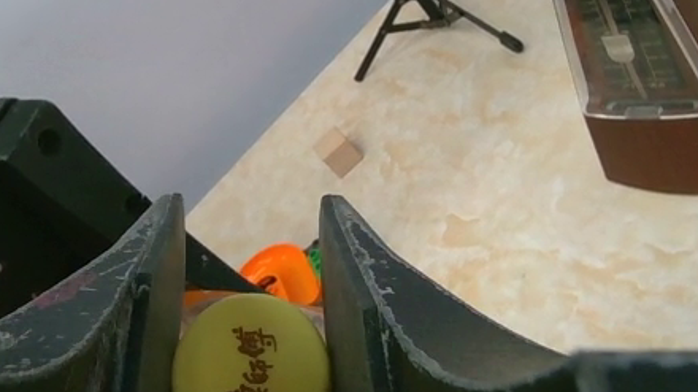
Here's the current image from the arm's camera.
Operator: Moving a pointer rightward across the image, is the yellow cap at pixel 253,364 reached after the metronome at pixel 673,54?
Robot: No.
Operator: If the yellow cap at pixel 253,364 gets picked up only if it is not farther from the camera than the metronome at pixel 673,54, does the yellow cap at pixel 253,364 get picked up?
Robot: Yes.
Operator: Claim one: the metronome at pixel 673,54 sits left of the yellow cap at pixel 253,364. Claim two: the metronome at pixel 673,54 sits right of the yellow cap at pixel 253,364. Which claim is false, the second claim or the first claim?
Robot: The first claim.
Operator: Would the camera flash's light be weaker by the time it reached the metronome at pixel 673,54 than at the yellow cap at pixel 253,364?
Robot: Yes.
